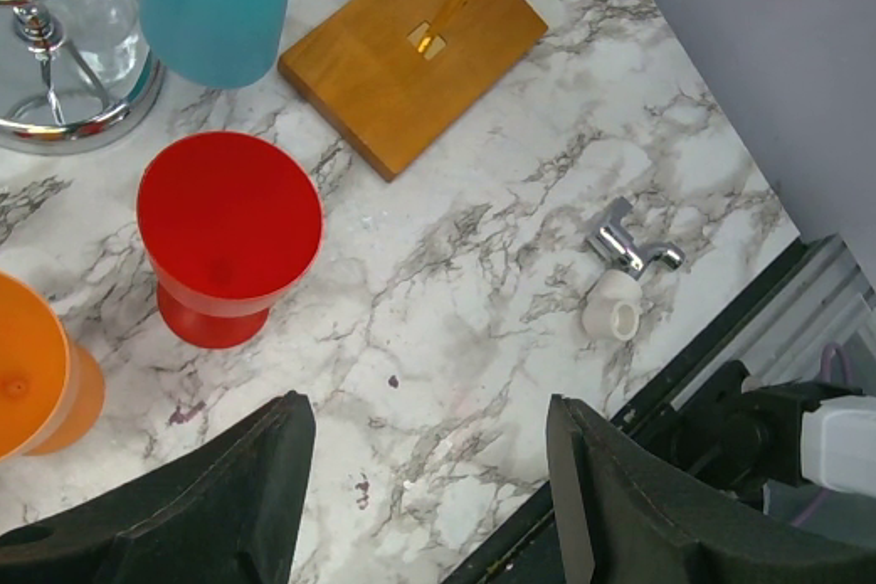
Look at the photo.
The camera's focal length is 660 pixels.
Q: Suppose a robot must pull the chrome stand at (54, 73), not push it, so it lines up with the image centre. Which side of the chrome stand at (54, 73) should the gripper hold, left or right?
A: Right.
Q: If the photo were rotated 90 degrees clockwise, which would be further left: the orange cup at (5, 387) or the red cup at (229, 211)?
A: The orange cup.
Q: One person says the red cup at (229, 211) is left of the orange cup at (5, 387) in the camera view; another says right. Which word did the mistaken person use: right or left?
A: Left.
